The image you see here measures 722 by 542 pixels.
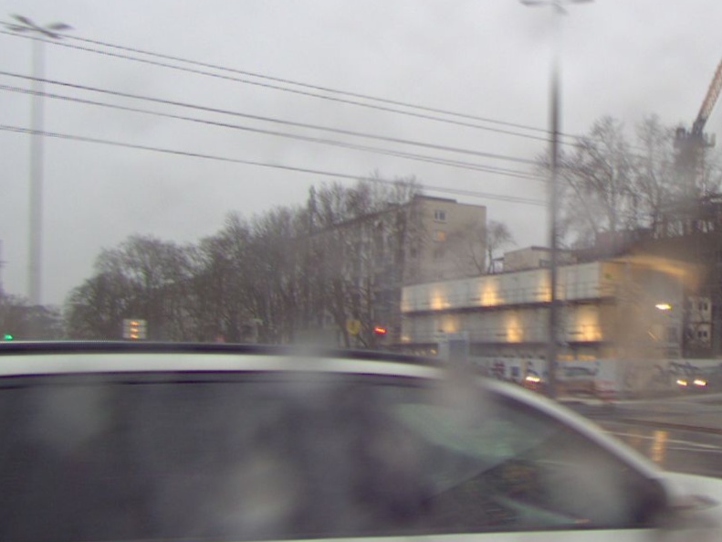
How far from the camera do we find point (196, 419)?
7.62 feet

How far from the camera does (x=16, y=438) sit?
7.40 feet

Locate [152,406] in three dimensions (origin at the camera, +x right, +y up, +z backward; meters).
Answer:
(-0.53, -0.34, -2.40)

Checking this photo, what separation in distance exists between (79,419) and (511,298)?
223 ft

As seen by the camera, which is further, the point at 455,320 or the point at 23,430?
the point at 455,320

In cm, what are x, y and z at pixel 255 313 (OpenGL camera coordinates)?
(-552, -229, -4944)

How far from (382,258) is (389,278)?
1.50 metres

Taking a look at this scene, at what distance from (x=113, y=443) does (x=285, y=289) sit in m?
52.9

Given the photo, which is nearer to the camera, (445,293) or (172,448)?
(172,448)

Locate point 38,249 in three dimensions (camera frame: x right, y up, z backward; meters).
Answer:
(-12.33, 0.70, -37.06)

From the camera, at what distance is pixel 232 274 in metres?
54.6

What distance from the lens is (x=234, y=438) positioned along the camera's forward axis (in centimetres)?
236

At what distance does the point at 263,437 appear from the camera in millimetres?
2430

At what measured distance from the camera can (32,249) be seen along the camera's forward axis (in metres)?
38.8

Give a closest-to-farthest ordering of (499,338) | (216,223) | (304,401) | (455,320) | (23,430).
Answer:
(23,430) → (304,401) → (216,223) → (499,338) → (455,320)

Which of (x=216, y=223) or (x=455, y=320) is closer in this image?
(x=216, y=223)

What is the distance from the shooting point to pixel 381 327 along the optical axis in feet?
155

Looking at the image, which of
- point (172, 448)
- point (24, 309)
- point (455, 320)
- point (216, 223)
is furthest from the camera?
point (455, 320)

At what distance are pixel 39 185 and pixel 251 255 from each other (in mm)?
19061

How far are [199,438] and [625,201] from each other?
29048mm

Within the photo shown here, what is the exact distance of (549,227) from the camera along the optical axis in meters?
33.3

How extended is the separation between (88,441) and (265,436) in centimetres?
42

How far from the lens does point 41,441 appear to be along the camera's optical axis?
7.43 feet
